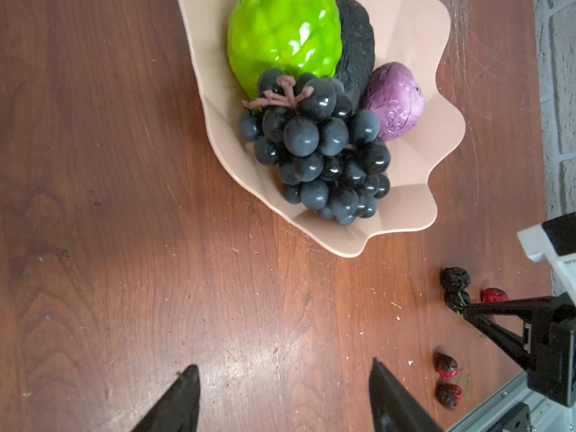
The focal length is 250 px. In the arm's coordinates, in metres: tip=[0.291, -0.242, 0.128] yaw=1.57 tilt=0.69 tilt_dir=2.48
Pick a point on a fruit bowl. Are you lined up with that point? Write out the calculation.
Fruit bowl: at (418, 47)
Where the gripper would land if lowered vertically: (217, 307)
Gap right in the picture ~ 0.189 m
Gap up in the picture ~ 0.234 m
Picture right, in the arm's axes = (cos(yaw), sin(yaw)) = (cos(1.57), sin(1.57)) = (0.001, 1.000)
Picture up, in the arm's axes = (-sin(yaw), cos(yaw)) = (-1.000, 0.001)
Move = gap right * picture right + gap up * picture up = 0.189 * (0.001, 1.000) + 0.234 * (-1.000, 0.001) = (-0.234, 0.189) m
New position = tip + move = (0.291, -0.242) + (-0.234, 0.189) = (0.057, -0.053) m
Length of the move = sqrt((-0.234)**2 + 0.189**2) = 0.301 m
Lined up (within 0.02 m)? 0.301 >= 0.02, so no
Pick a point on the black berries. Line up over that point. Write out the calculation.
Black berries: at (456, 278)
Where the gripper would land if lowered vertically: (217, 307)
Gap right in the picture ~ 0.298 m
Gap up in the picture ~ 0.005 m
Picture right, in the arm's axes = (cos(yaw), sin(yaw)) = (cos(1.57), sin(1.57)) = (0.001, 1.000)
Picture up, in the arm's axes = (-sin(yaw), cos(yaw)) = (-1.000, 0.001)
Move = gap right * picture right + gap up * picture up = 0.298 * (0.001, 1.000) + 0.005 * (-1.000, 0.001) = (-0.005, 0.298) m
New position = tip + move = (0.291, -0.242) + (-0.005, 0.298) = (0.286, 0.056) m
Length of the move = sqrt((-0.005)**2 + 0.298**2) = 0.298 m
Lined up before the move (within 0.02 m)? 0.298 >= 0.02, so no
